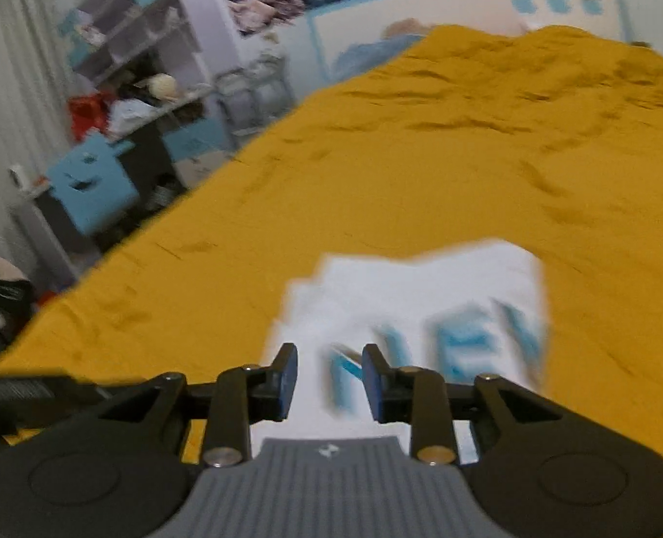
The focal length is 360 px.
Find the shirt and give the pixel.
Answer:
[412, 308]

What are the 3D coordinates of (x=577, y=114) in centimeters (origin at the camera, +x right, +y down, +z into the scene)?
(53.9, -33.8, 60.4)

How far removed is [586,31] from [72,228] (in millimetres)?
2514

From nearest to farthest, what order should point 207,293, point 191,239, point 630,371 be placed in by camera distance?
point 630,371, point 207,293, point 191,239

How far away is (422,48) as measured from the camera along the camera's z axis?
1.033 m

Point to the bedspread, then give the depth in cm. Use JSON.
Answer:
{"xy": [480, 158], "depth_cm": 58.9}

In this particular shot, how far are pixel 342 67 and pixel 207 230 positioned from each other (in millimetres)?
880

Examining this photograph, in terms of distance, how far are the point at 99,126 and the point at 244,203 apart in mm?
2038

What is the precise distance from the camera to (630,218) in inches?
13.17

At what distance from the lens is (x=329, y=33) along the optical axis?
148.2 centimetres

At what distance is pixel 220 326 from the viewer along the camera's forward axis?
1.357 ft

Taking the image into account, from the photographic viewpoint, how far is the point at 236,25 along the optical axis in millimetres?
1644

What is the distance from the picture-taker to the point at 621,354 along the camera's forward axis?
8.91 inches

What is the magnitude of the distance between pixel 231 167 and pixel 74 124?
207.9 centimetres

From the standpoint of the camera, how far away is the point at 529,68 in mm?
841

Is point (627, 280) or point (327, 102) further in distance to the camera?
point (327, 102)

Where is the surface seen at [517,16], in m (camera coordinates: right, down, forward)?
(0.764, -1.036, 1.071)

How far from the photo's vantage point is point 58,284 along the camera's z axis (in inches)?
73.75

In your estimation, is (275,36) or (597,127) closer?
(597,127)
